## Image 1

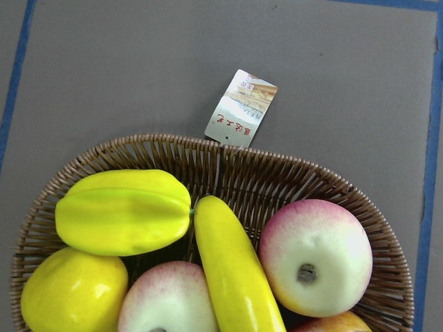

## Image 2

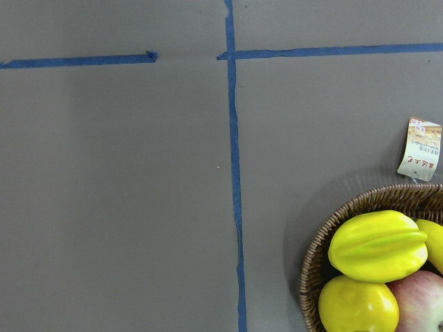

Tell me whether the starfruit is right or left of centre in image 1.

left

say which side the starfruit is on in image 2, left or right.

right

